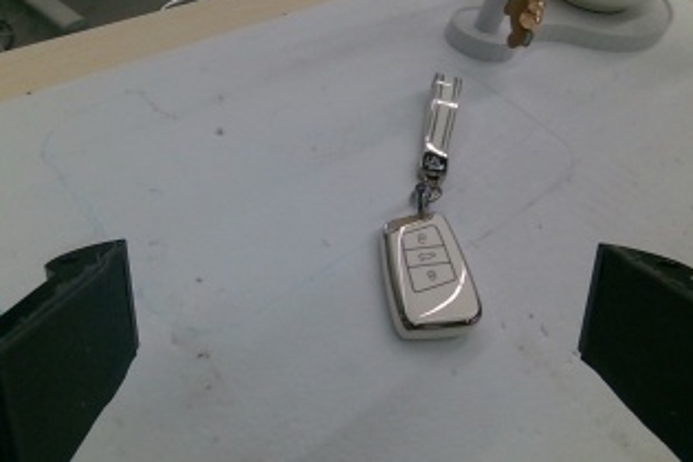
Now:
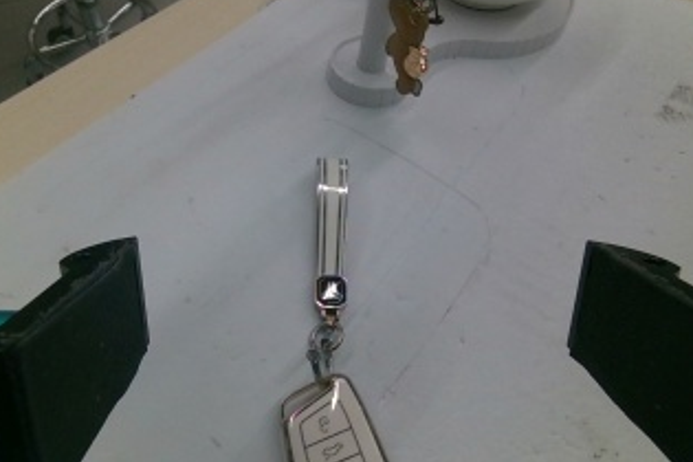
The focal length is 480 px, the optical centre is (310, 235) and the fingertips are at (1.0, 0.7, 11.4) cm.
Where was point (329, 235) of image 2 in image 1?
[437, 130]
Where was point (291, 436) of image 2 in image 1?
[392, 242]
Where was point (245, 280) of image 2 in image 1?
[362, 147]
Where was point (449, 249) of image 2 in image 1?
[536, 165]
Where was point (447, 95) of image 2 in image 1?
[548, 65]
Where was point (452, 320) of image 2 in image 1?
[533, 211]
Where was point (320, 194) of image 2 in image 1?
[433, 105]
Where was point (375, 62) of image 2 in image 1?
[490, 25]
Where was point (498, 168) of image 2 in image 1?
[586, 121]
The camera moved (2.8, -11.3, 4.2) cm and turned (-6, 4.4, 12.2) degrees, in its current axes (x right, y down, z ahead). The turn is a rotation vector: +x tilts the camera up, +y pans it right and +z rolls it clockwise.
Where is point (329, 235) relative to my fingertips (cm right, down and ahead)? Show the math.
Match in image 1: (437, 130)
Lens distortion: small
Corrected for the turn = (437, 130) rotated by (6, -4.4, -12.2) degrees = (371, 57)
Shift in y = 57 − 235 = -178 px
Pixels from centre = 57 − 235 = -178 px
Depth = (focal length × move down − pixels from centre × move ahead) ÷ shift = (480 × (-11.3) − (-178) × 4.2) ÷ (-178) = (-5424 − (-747.6)) ÷ (-178) = -4676.4 ÷ (-178) = 26.3 cm
Right of the camera = (x − centre x) × depth ÷ focal length = (329 − 310) × 26.3 ÷ 480 = 1.0 cm
Down from the camera = (y − centre y) × depth ÷ focal length = (235 − 235) × 26.3 ÷ 480 = 0.0 cm
Offset = (right, down, depth) − fingertips = (1.0, 0.0, 26.3) − (1.0, 0.7, 11.4) = (0.0, -0.7, 14.9) cm
Between the fingers? no
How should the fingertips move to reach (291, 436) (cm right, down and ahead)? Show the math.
Match in image 1: (392, 242)
Lens distortion: small
Corrected for the turn = (392, 242) rotated by (6, -4.4, -12.2) degrees = (349, 179)
Shift in y = 179 − 436 = -257 px
Pixels from centre = 179 − 235 = -56 px
Depth = (focal length × move down − pixels from centre × move ahead) ÷ shift = (480 × (-11.3) − (-56) × 4.2) ÷ (-257) = (-5424 − (-235.2)) ÷ (-257) = -5188.8 ÷ (-257) = 20.2 cm
Right of the camera = (x − centre x) × depth ÷ focal length = (291 − 310) × 20.2 ÷ 480 = -0.8 cm
Down from the camera = (y − centre y) × depth ÷ focal length = (436 − 235) × 20.2 ÷ 480 = 8.5 cm
Offset = (right, down, depth) − fingertips = (-0.8, 8.5, 20.2) − (1.0, 0.7, 11.4) = (-1.8, 7.8, 8.8) cm
Between the fingers? no
